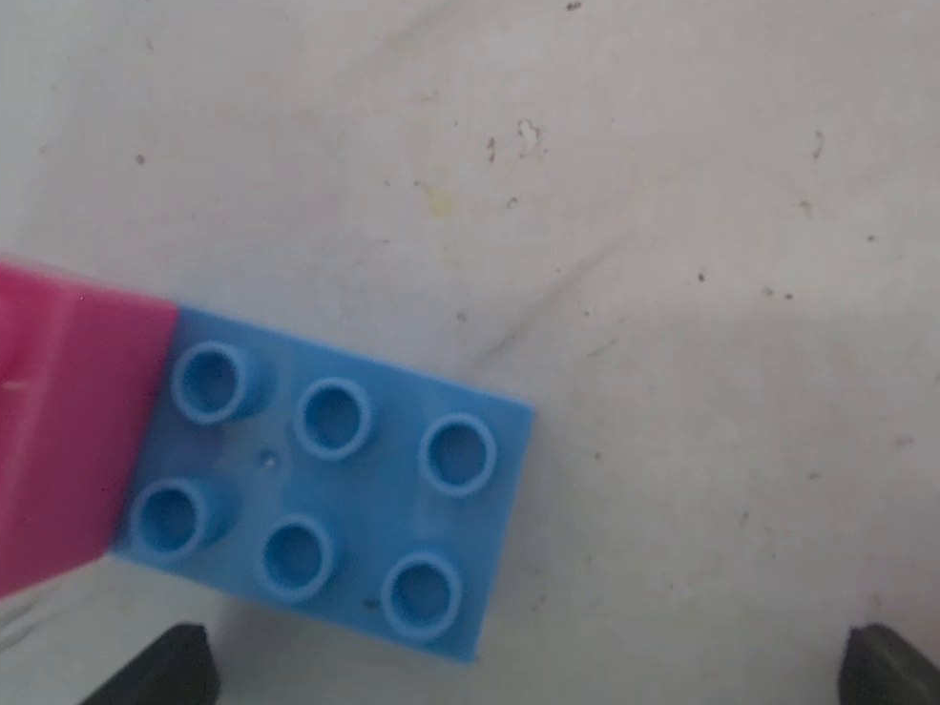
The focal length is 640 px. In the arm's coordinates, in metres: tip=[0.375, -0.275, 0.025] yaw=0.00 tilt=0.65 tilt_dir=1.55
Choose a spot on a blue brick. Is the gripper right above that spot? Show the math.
Blue brick: at (337, 516)
Where the gripper would land: (535, 656)
Error right in the image ≈ -0.025 m
Error up in the image ≈ 0.022 m
Image right, in the arm's axes = (cos(yaw), sin(yaw)) = (cos(0.00), sin(0.00)) = (1.000, 0.000)
Image up, in the arm's axes = (-sin(yaw), cos(yaw)) = (0.000, 1.000)
Move = error right · image right + error up · image up = -0.025 · (1.000, 0.000) + 0.022 · (0.000, 1.000) = (-0.025, 0.022) m
Goal = tip + move = (0.375, -0.275) + (-0.025, 0.022) = (0.350, -0.253) m
Distance to move = √((-0.025)² + 0.022²) = 0.033 m
Lined up (within 0.02 m)? 0.033 ≥ 0.02, so no
